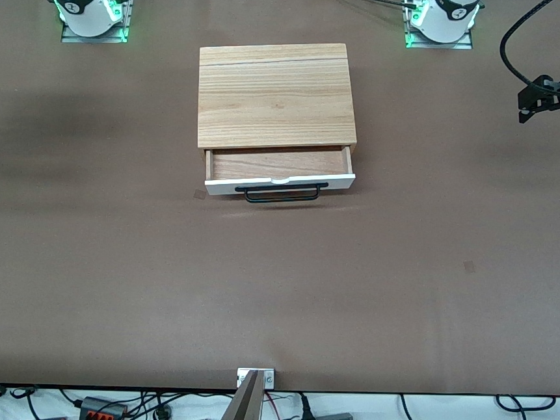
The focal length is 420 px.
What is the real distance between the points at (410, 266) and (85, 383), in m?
0.811
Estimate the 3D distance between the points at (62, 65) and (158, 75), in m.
0.286
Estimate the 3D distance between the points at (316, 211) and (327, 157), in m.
0.164
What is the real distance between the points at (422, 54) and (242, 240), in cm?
75.7
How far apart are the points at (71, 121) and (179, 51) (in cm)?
36.8
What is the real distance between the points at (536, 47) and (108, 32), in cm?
128.3
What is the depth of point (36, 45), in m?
1.265
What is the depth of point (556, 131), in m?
1.165
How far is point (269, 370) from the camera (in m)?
0.966
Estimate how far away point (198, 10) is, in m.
1.297
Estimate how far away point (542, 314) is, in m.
1.010
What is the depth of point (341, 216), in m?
1.092
